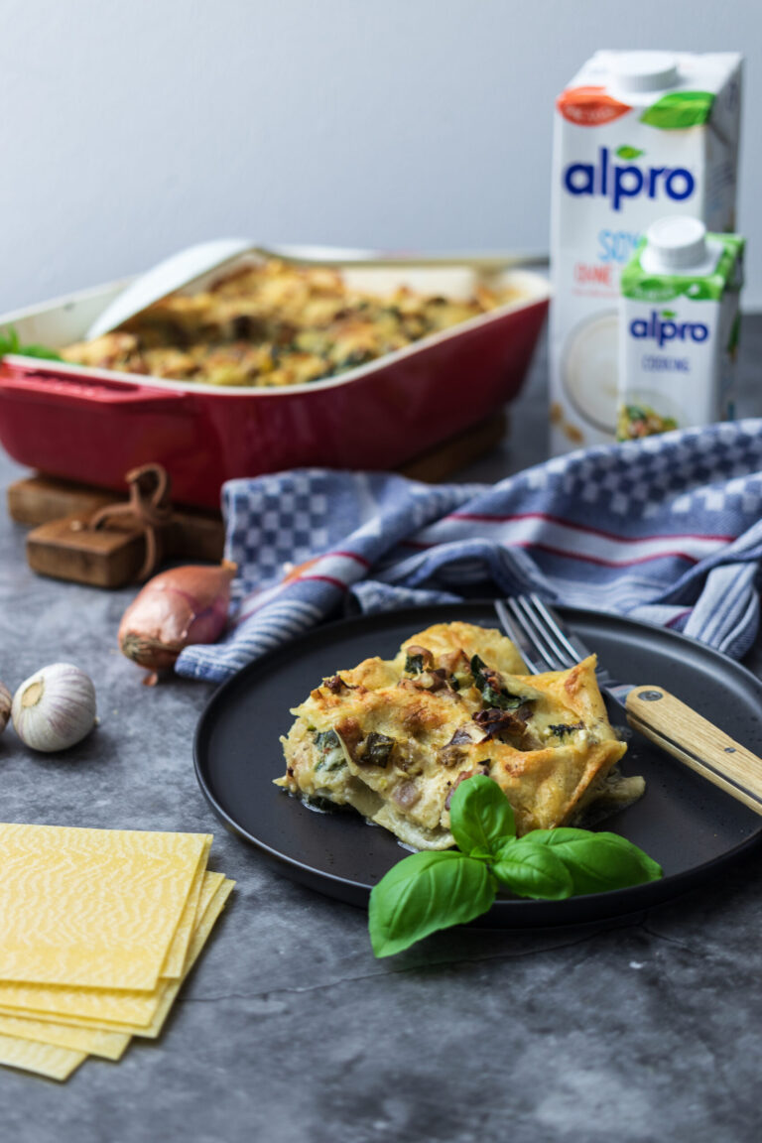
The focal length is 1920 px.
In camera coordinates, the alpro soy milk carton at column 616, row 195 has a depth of 0.975 m.
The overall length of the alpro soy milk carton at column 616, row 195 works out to 0.211 m.
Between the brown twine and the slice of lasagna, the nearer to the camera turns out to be the slice of lasagna.
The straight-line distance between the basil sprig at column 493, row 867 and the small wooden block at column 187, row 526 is 0.361 m.
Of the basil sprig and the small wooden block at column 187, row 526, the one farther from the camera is the small wooden block.
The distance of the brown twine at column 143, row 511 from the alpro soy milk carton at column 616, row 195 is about 0.289 m.
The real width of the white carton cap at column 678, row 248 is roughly 0.035 m.
